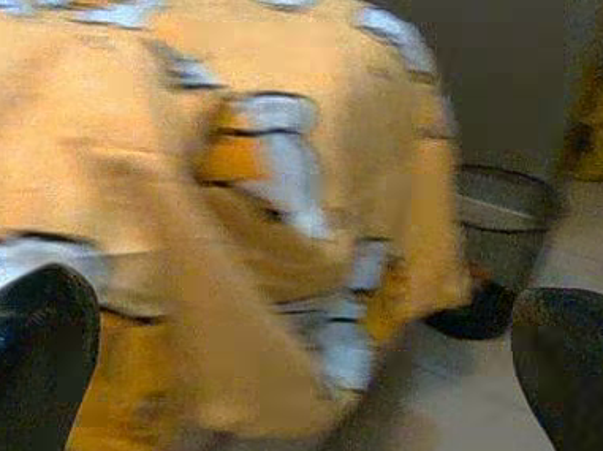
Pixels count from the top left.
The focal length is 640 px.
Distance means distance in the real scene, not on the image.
d(the spot at [37, 345], the spot at [106, 412]) ... 31.1 centimeters
d(the spot at [103, 231], the spot at [348, 366]) ... 29.8 centimeters
d(the spot at [200, 57], the spot at [309, 70]) ... 10.4 centimeters
farther from viewpoint the spot at [103, 231] vs the spot at [309, 70] ... the spot at [309, 70]
camera range to the spot at [26, 290] ... 8.5 centimeters
the spot at [348, 366] depth (from camera) ... 60.0 centimeters
